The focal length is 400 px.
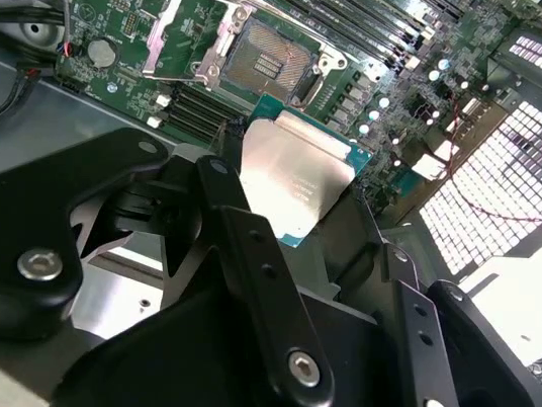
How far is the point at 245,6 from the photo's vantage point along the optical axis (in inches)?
10.74

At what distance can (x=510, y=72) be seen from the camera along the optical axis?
29.7 cm

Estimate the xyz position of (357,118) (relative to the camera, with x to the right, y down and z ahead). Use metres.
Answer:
(0.071, -0.069, 0.329)

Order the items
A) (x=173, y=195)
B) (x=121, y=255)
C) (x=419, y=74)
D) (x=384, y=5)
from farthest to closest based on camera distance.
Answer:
(x=419, y=74)
(x=384, y=5)
(x=121, y=255)
(x=173, y=195)

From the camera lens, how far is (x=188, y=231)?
0.107m

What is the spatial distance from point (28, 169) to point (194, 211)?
0.130ft

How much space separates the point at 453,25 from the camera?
0.942ft

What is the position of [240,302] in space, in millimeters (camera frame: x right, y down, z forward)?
(-6, 18, 75)

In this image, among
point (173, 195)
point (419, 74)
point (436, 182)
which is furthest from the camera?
point (436, 182)

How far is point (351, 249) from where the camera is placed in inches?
5.28

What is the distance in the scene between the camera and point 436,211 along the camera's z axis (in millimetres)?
319

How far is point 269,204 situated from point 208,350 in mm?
94

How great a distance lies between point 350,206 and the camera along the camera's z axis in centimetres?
14.8

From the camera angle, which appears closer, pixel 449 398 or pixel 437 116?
pixel 449 398

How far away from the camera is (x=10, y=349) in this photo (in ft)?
0.199

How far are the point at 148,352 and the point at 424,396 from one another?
4.8cm

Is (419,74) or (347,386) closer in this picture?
(347,386)

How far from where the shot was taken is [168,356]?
0.210 feet

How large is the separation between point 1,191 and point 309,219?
11.1 centimetres

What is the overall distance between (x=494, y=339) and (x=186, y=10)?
271 millimetres

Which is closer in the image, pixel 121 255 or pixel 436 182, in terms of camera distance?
pixel 121 255

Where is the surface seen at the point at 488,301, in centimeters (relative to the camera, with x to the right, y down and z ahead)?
(13.8, 6.2, 25.7)

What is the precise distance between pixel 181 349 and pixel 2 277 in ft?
0.097
